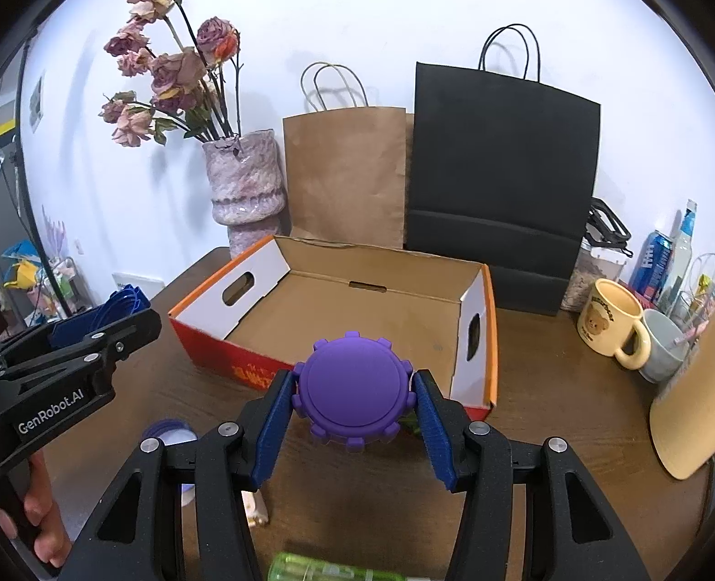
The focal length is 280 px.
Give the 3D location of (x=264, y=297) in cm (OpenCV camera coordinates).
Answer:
(-13.7, 0.9, 39.9)

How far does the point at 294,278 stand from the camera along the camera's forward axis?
1.448 ft

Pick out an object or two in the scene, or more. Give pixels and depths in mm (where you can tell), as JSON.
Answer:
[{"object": "green bottle", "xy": [322, 573]}, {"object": "purple cap", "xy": [354, 391], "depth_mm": 102}, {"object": "blue cap", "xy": [126, 302], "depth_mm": 136}, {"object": "grey cup", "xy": [663, 348]}, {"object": "brown table", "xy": [563, 402], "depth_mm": 228}, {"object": "blue can", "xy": [652, 261]}]

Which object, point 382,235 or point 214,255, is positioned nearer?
point 382,235

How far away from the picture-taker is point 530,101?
8.96 inches

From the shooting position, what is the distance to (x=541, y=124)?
0.237 metres

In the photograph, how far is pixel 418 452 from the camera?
0.207 metres

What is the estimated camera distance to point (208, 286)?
0.309 metres

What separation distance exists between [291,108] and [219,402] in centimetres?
46.1

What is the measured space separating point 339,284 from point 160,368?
0.284 m

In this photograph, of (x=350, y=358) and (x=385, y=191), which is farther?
(x=385, y=191)

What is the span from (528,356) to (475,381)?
0.447 ft

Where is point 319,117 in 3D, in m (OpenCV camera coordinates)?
(-0.055, -0.261, 0.362)

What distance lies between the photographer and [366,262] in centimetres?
39.9

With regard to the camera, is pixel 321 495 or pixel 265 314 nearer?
pixel 321 495

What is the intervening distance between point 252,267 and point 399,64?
0.385 m

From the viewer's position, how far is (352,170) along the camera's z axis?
381mm

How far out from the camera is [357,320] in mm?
358
